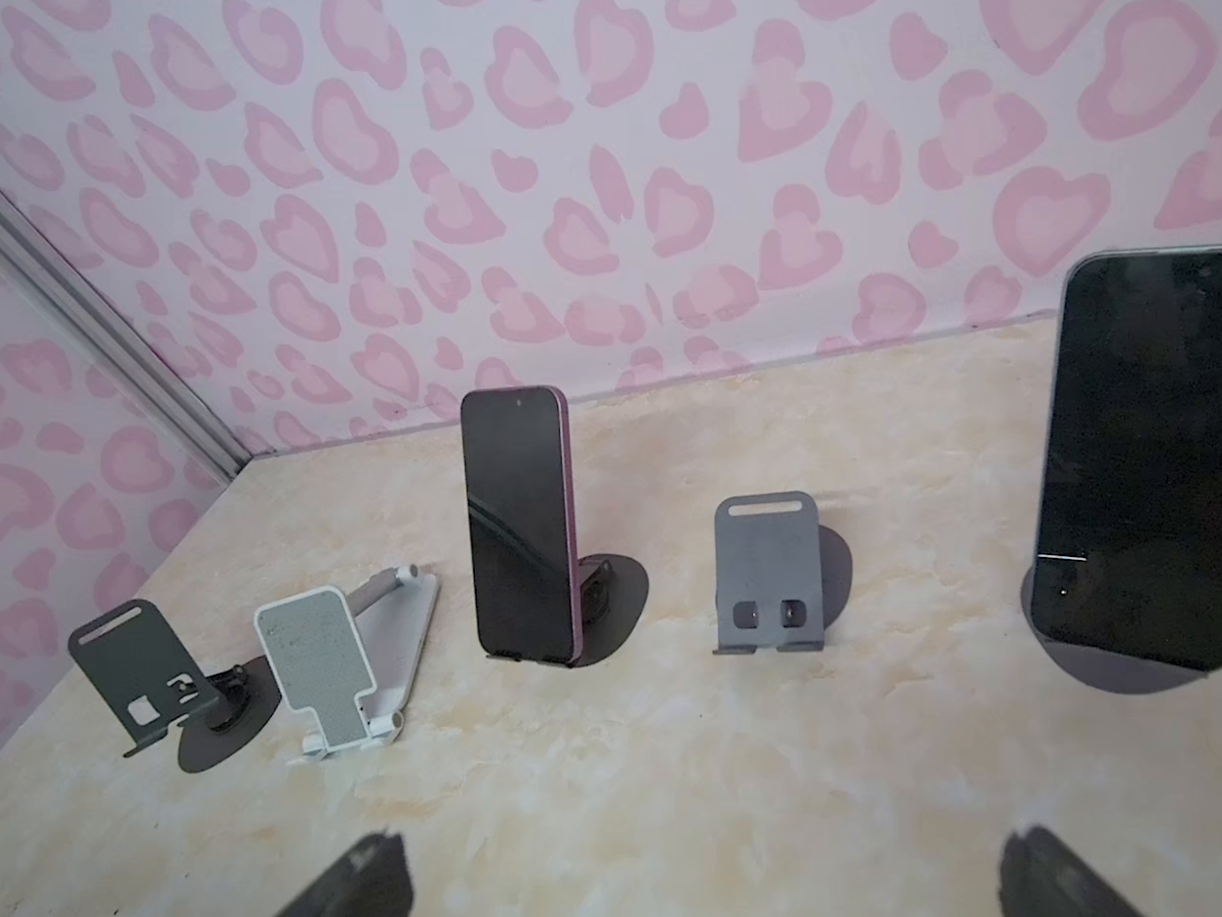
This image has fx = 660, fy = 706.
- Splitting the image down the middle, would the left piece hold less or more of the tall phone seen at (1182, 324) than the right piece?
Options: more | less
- less
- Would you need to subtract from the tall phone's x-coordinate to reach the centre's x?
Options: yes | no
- yes
